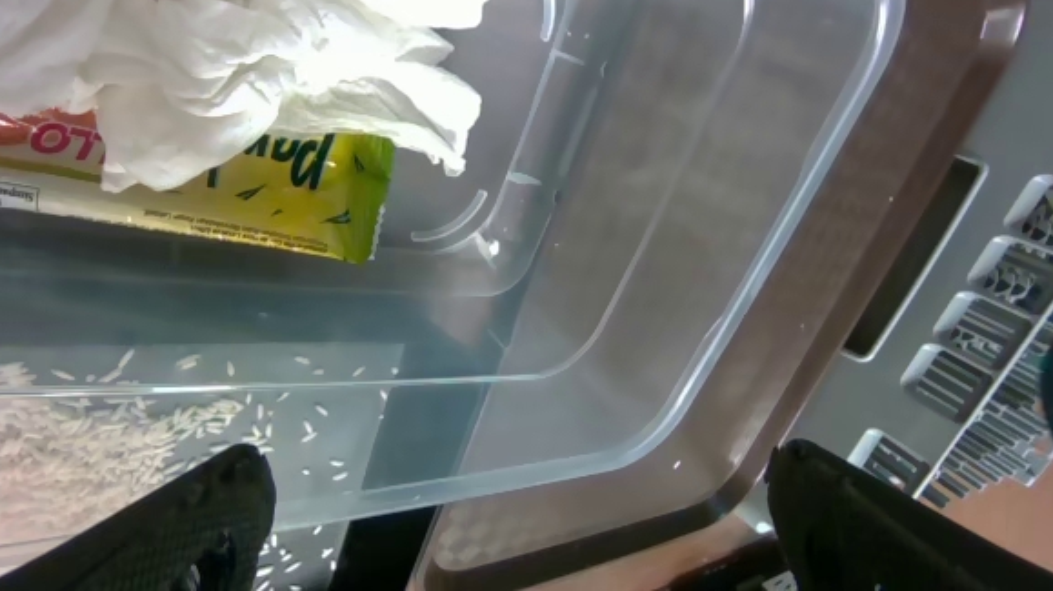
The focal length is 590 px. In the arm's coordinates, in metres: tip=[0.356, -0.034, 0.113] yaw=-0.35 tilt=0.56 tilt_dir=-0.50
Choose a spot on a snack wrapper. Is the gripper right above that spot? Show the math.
Snack wrapper: pixel (295, 197)
Spot straight below the gripper: (346, 248)
Gap right in the picture ≈ -0.010 m
Gap up in the picture ≈ 0.015 m
Picture right, in the arm's axes = (cos(yaw), sin(yaw)) = (cos(-0.35), sin(-0.35)) = (0.939, -0.343)
Picture up, in the arm's axes = (-sin(yaw), cos(yaw)) = (0.343, 0.939)
Move = gap right × picture right + gap up × picture up = -0.010 × (0.939, -0.343) + 0.015 × (0.343, 0.939) = (-0.004, 0.018) m
New position = tip + move = (0.356, -0.034) + (-0.004, 0.018) = (0.352, -0.016) m
Distance to move = √((-0.004)² + 0.018²) = 0.018 m
Lined up (within 0.02 m)? 0.018 < 0.02, so yes
